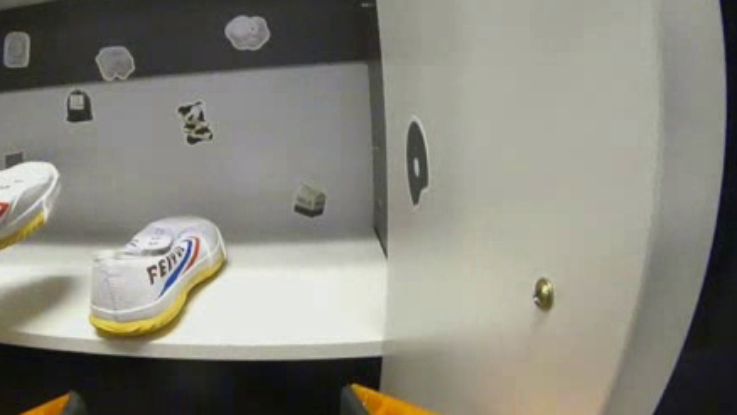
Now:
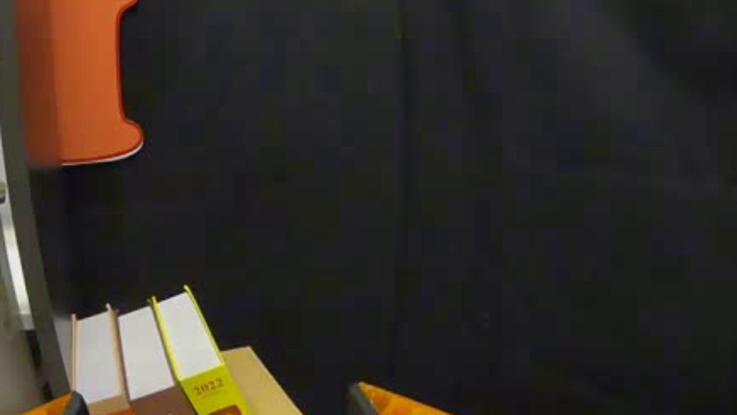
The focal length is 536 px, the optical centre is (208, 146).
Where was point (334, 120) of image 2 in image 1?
hidden
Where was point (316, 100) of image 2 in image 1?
hidden
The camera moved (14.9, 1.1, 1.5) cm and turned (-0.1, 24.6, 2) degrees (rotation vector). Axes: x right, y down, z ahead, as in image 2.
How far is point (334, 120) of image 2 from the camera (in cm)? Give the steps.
Same point in image 1: hidden, so can't triangulate
Depth by eye ≈ 90.0 cm
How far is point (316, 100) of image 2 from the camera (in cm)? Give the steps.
Same point in image 1: hidden, so can't triangulate
Depth by eye ≈ 89.2 cm
